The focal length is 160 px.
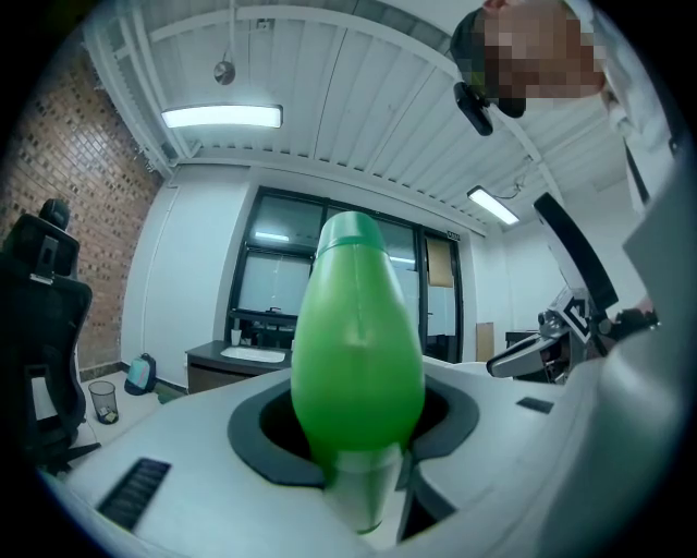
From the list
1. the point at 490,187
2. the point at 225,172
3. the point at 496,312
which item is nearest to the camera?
the point at 225,172

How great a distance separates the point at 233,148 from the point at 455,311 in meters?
4.064

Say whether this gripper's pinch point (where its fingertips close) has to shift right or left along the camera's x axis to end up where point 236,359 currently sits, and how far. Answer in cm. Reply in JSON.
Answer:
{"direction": "left", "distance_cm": 69.6}

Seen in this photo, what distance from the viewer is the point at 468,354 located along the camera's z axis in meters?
2.213

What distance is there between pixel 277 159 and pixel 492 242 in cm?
380.2

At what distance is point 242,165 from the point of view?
1548mm

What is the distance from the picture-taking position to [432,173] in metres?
1.813

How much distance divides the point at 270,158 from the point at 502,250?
3964 millimetres

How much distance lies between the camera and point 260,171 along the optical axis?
1653mm

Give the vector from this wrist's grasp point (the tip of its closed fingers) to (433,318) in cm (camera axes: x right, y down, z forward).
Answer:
(129.4, 62.4, 226.0)

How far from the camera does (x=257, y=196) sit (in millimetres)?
1857

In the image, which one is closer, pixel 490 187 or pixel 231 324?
pixel 231 324

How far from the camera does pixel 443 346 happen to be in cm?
236.7

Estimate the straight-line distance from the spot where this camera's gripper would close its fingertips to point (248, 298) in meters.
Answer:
1.935

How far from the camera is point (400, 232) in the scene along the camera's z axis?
2549 mm

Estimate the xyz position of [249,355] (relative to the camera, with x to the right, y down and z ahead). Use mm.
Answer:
(-666, 532, 925)

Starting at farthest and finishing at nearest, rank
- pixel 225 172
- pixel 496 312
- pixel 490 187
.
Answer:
pixel 496 312
pixel 490 187
pixel 225 172

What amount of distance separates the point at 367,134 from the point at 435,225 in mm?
1783

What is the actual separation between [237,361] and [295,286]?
1.120m

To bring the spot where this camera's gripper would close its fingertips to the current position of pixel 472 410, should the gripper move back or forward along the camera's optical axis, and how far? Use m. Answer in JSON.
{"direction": "back", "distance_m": 0.059}

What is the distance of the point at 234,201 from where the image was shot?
1480 mm

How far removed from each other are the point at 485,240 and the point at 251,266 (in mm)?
3967

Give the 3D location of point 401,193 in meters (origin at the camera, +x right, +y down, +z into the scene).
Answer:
(0.696, -1.132, 2.076)

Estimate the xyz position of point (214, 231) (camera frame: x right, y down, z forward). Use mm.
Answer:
(-1395, -450, 1366)

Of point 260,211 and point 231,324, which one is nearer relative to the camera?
point 231,324

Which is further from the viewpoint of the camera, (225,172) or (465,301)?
(465,301)

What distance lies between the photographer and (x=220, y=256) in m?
1.350
